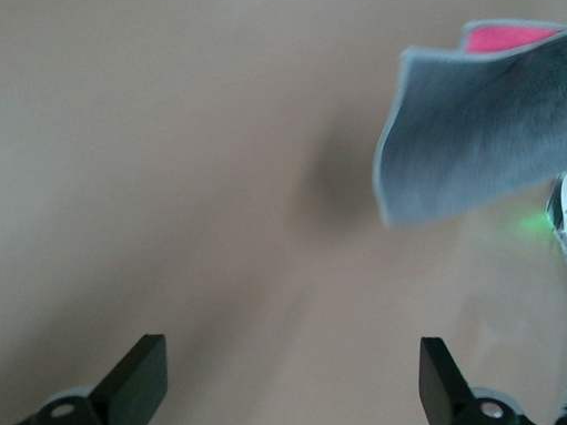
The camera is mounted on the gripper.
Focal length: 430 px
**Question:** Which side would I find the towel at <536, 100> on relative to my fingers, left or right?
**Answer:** right

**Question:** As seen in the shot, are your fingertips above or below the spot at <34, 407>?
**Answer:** above

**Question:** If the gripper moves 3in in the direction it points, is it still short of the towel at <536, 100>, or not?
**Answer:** yep

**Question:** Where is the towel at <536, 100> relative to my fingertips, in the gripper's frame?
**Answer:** right: 6.2in, up: 4.2in, forward: 5.5in

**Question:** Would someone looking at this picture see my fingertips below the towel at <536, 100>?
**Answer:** yep

